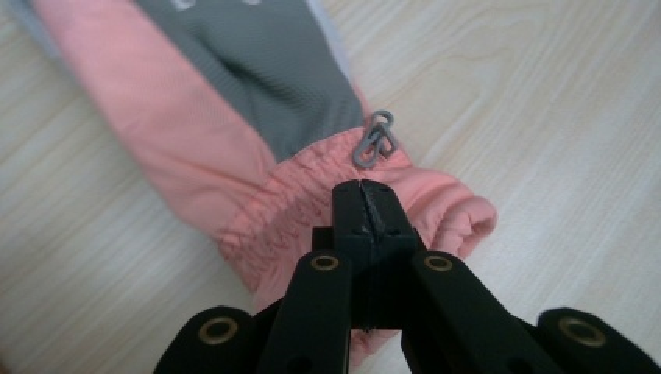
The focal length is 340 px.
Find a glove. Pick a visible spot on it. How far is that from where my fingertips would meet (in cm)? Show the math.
Where the fingertips would meet: pixel (361, 206), depth ≈ 11.2 cm
Glove: pixel (214, 78), depth ≈ 14.6 cm
Ahead = object depth - fingertip depth = 14.6 - 11.2 = 3.4 cm
Right of the fingertips ≈ -6.0 cm
Down from the fingertips ≈ -5.3 cm
Total distance = sqrt(ahead^2 + right^2 + down^2) = sqrt(3.4^2 + (-6.0)^2 + (-5.3)^2) = 8.7 cm
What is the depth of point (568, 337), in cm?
5.5
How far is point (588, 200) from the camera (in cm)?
16.2
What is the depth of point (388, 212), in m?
0.091
